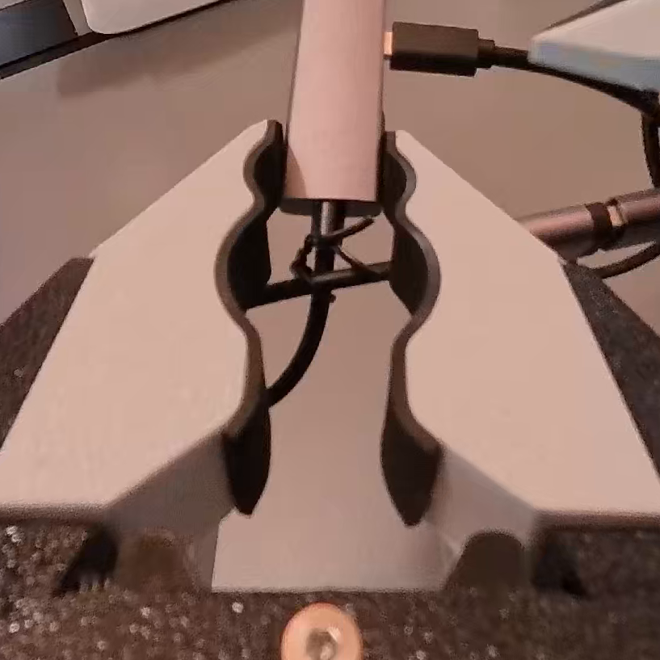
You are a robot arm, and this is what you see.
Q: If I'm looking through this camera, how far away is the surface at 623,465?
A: Estimated at 72 millimeters.
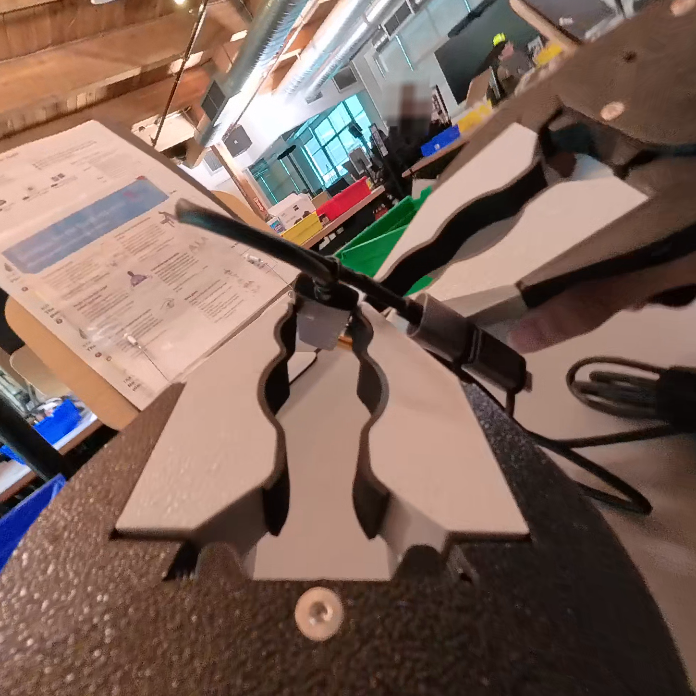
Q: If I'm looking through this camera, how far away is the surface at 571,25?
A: Estimated at 961 millimeters.
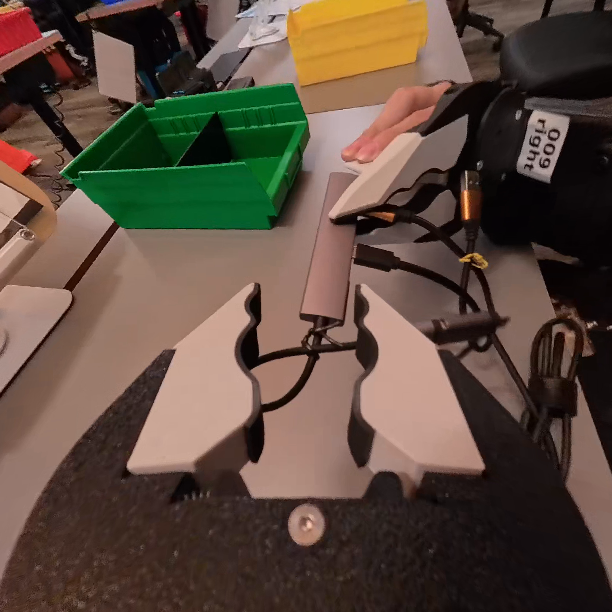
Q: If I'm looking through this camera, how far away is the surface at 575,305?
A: Estimated at 322 millimeters.
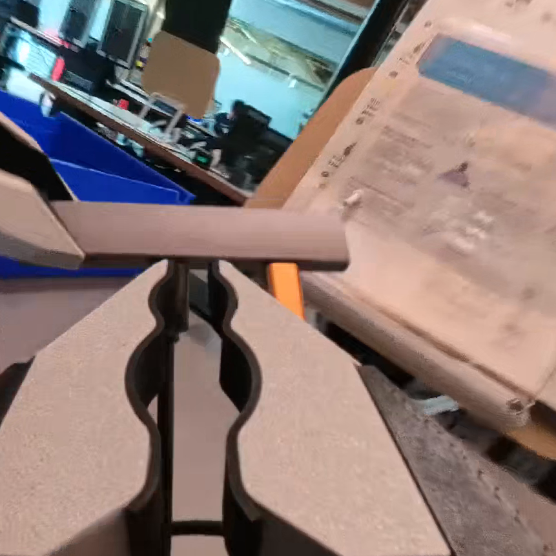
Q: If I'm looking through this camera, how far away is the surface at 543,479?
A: Estimated at 1982 millimeters.
